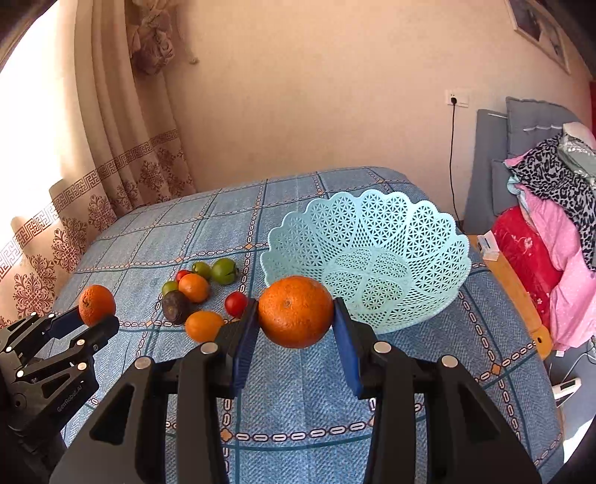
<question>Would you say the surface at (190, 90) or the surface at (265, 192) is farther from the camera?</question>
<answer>The surface at (190, 90)</answer>
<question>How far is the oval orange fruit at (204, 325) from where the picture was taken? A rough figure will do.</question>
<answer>Approx. 21 centimeters</answer>
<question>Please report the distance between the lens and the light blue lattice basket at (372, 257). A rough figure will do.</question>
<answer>Approx. 27 centimeters</answer>
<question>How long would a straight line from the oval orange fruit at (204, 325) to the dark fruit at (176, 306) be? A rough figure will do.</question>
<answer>Approx. 6 centimeters</answer>
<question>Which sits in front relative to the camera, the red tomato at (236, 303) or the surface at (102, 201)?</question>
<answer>The red tomato at (236, 303)</answer>
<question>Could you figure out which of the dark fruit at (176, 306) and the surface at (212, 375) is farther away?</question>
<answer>The dark fruit at (176, 306)</answer>
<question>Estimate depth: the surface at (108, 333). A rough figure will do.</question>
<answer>Approx. 13 centimeters</answer>
